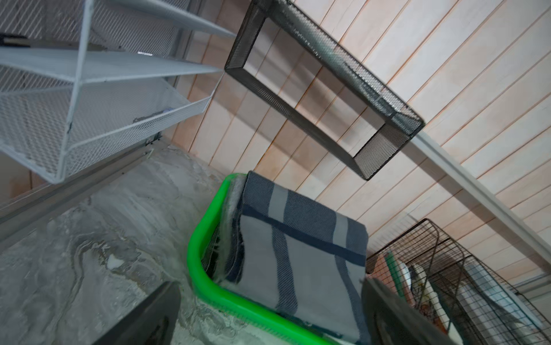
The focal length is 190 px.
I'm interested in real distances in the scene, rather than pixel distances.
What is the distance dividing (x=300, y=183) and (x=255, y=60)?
0.324 m

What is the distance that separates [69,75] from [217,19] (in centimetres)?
36.4

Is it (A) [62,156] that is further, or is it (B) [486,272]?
(B) [486,272]

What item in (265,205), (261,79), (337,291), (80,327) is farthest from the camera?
(261,79)

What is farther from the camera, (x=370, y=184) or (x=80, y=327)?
(x=370, y=184)

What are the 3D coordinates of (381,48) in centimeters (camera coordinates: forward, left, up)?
(39.9, -22.9, 24.7)

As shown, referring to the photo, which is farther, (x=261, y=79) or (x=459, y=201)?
(x=459, y=201)

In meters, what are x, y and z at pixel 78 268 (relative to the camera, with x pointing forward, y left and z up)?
(0.253, 0.253, -0.114)

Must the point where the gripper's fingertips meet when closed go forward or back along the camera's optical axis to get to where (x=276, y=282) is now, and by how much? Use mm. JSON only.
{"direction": "forward", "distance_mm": 144}

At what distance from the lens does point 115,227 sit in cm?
31.1

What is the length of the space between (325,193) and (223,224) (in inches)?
13.80

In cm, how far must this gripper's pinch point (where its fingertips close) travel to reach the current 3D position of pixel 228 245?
20.0

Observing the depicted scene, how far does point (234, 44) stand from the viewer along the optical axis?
0.312 metres

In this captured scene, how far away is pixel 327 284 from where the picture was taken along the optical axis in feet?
0.966

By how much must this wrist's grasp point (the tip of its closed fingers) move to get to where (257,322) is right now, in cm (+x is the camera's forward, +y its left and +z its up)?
(15.0, 1.7, -12.3)

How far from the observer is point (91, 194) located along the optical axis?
0.326 m

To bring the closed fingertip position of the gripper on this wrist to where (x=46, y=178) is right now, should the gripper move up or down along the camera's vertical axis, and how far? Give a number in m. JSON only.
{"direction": "up", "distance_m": 0.048}

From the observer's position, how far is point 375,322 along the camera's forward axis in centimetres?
8.3

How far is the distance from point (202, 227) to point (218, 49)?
14.92 inches

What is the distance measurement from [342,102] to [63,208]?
556 mm

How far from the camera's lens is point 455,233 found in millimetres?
576

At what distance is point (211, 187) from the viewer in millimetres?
495

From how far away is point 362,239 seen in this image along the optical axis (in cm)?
40.1

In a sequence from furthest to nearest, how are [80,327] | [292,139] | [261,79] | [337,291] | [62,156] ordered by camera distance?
[292,139] > [261,79] > [337,291] > [80,327] > [62,156]

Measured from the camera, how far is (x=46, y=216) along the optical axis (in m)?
0.271

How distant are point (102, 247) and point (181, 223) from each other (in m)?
0.121

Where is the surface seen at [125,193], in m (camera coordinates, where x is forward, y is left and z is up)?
(0.357, 0.270, -0.031)
